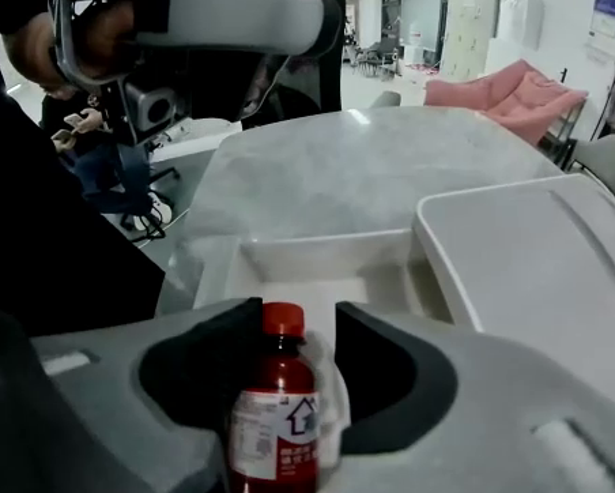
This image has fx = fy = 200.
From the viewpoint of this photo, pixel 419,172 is 256 millimetres away.
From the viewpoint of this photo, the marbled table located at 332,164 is 279 millimetres away.
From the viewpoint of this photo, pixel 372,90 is 3097 millimetres away.
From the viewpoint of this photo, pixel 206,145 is 1752 millimetres away.
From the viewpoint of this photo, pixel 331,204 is 240 millimetres away.
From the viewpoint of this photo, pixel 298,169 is 279 millimetres away.
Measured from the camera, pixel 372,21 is 3261 millimetres away.
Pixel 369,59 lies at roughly 3530 millimetres from the camera.
